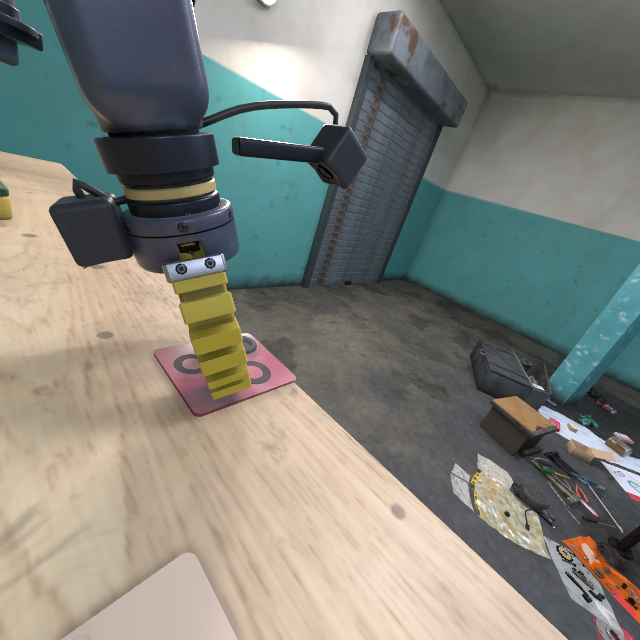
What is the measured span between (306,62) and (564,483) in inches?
119.80

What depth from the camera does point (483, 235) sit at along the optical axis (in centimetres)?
409.3

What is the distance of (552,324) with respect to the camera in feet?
12.166

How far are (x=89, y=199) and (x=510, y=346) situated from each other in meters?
4.021

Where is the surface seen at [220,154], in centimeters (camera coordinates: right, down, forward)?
(-65.6, -109.1, 192.2)

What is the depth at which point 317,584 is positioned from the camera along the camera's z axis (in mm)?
109

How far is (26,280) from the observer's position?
0.224 metres

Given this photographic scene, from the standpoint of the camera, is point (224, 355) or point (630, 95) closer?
point (224, 355)

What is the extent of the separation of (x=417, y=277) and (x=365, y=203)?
2.064m

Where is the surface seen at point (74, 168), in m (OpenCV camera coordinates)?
(-1.239, -0.765, 1.472)

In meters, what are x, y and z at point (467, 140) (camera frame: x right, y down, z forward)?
(2.061, -2.508, 4.074)

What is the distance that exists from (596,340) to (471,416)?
1270mm

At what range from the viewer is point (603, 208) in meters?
3.273

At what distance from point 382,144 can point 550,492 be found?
3024 mm

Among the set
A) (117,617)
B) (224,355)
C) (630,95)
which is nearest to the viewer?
(117,617)

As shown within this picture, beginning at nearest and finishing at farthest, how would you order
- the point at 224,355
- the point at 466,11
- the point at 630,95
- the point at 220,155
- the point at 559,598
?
the point at 224,355
the point at 559,598
the point at 220,155
the point at 466,11
the point at 630,95

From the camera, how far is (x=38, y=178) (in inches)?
19.20

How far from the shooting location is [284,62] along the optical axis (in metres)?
1.918

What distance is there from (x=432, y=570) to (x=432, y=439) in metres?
1.640

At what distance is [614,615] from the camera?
3.373ft

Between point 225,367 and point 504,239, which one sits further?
point 504,239

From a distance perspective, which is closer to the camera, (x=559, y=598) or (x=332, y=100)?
(x=559, y=598)

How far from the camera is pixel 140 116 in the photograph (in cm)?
10.4
